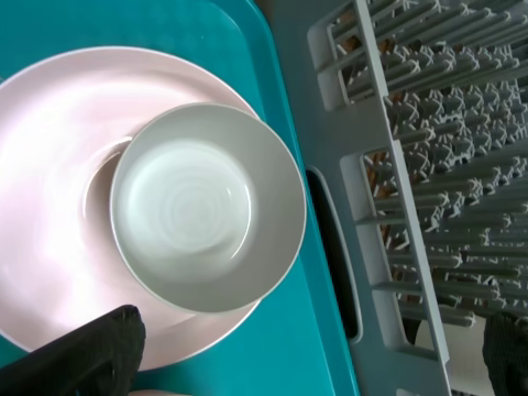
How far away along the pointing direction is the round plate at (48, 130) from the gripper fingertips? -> 11.6 centimetres
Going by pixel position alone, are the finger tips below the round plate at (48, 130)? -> yes
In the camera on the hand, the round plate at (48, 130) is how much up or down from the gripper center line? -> up by 2.2 centimetres
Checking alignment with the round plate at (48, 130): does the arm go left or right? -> left
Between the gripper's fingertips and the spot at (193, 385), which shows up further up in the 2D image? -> the gripper's fingertips
